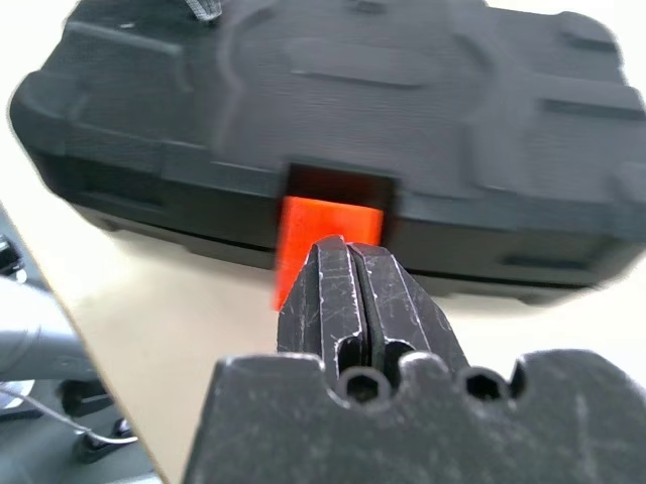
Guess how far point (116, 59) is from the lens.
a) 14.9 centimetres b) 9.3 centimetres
a
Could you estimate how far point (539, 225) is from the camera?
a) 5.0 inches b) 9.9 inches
a
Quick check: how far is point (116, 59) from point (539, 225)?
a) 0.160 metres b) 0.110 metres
a
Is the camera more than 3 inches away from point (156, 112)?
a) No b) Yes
b
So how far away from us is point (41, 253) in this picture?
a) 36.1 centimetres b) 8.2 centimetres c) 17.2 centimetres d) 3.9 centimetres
c
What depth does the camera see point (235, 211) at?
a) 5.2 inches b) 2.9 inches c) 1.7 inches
a
